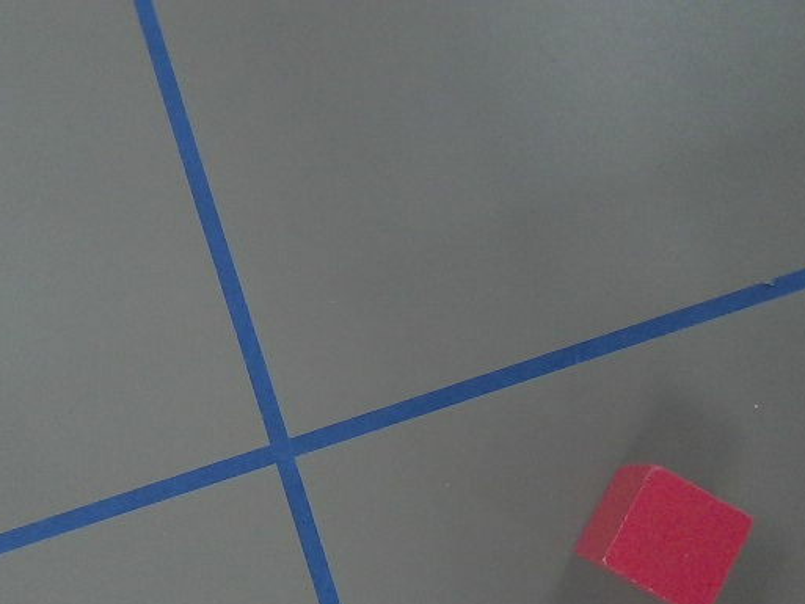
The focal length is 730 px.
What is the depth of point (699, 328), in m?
0.379
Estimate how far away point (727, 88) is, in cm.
39.3
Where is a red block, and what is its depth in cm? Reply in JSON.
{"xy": [659, 532], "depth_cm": 32.3}
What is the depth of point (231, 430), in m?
0.381
